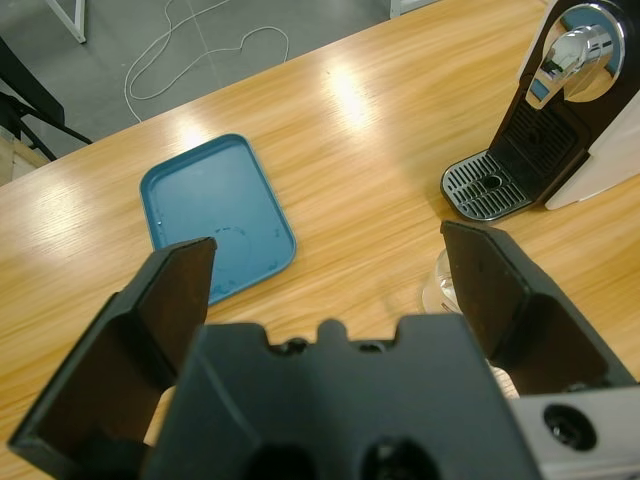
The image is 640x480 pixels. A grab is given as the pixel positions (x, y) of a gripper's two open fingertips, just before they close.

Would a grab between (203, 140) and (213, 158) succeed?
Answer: Yes

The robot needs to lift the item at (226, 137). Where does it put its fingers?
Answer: [[261, 194], [279, 185]]

